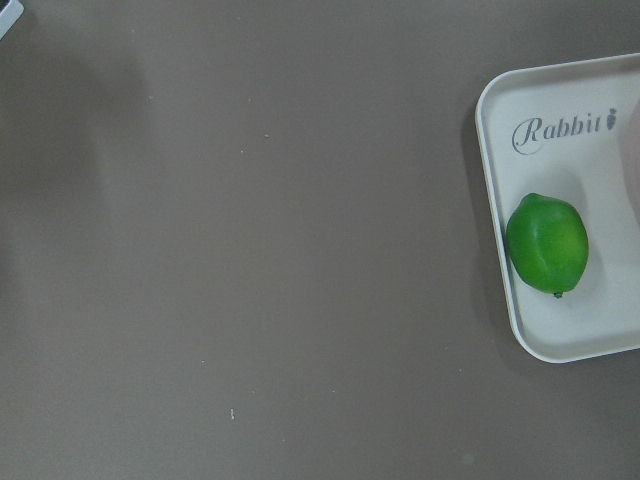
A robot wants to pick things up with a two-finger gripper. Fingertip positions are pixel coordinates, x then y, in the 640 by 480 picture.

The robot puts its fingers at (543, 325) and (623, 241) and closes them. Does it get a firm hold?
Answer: No

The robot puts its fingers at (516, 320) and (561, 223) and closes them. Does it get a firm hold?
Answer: No

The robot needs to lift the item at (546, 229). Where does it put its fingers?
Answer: [[481, 246], [592, 242]]

